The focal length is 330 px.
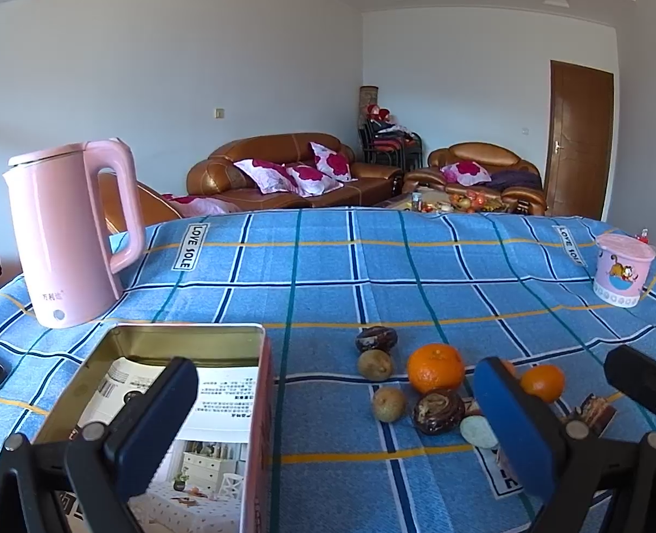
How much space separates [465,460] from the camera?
18.2cm

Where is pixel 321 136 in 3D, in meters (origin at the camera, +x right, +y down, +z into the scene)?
(-0.078, -1.414, 3.414)

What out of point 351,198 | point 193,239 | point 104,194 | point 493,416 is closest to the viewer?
point 493,416

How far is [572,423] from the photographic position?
0.061 m

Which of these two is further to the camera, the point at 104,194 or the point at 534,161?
the point at 534,161

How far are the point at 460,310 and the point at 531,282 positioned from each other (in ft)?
0.476

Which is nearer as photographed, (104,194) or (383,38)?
(104,194)

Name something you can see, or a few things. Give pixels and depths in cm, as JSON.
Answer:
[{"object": "pink kettle", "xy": [68, 234], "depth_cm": 29.9}, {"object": "open pink tin", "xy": [217, 415], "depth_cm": 22.5}]

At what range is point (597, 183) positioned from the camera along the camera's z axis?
3075 mm

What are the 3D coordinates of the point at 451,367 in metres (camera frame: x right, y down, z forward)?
(0.094, 0.078, 0.233)

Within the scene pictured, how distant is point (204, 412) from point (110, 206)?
1.069m

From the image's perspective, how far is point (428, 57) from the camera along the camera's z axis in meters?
3.631

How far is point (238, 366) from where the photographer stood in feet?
0.909

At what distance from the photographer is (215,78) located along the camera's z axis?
2.389 metres

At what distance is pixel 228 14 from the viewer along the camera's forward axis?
223.3cm

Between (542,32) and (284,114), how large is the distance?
344.9 cm

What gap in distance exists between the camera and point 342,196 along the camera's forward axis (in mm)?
2662

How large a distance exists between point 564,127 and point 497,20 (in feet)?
5.334
